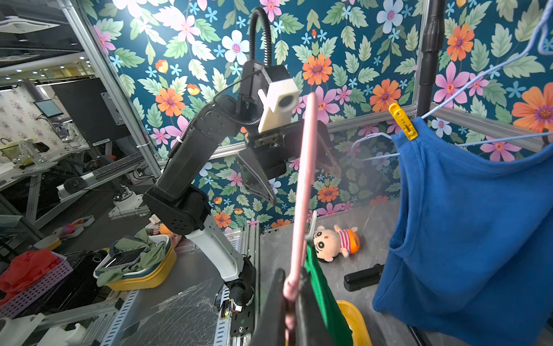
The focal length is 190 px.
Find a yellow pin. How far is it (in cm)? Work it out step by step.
Position in the image: (398, 113)
Opposite edges: (392, 103), (414, 138)
Span in pixels = √((414 − 392)² + (138 − 103)²) = 41 px
True span ≈ 5.7 cm
Distance = focal length × true span ÷ span in pixels = 190 × 5.7 ÷ 41 = 26.4 cm
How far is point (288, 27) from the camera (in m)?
0.596
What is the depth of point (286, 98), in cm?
23.7
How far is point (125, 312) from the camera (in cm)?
68.6
